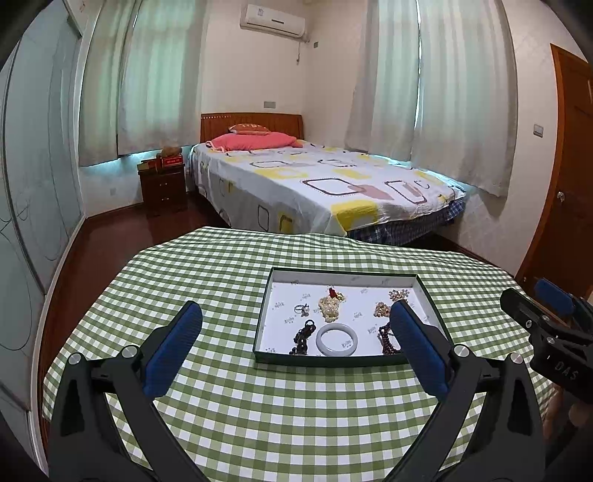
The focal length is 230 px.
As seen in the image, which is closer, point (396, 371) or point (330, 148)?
point (396, 371)

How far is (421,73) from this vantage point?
1.35 metres

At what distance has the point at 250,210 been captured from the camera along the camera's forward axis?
44.59 inches

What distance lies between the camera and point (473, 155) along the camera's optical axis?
124.3cm

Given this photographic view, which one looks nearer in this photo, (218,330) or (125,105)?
(218,330)

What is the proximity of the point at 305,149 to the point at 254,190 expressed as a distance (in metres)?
1.28

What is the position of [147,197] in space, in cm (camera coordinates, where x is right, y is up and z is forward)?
(-140.0, 39.1, 178.5)

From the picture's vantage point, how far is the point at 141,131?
1.68 metres

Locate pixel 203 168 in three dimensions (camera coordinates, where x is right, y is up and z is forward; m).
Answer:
(-0.792, 0.602, 1.757)

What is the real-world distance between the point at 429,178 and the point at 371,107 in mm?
943

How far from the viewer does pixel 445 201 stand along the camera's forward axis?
4.130 ft

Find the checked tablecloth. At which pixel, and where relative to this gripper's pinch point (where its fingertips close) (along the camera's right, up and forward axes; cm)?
[297, 415], offset (0.1, -19.8, 10.5)

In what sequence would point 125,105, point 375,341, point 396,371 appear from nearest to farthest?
point 396,371 < point 375,341 < point 125,105

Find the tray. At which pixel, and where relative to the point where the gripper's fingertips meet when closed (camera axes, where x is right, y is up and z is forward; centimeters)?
(261, 323), offset (-5.8, -10.5, 23.1)

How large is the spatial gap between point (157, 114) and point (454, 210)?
9.124 ft

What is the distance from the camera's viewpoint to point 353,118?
208.8 cm

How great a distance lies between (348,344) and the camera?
1.141 feet

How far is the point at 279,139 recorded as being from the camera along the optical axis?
7.345ft

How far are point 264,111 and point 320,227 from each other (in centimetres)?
242.7
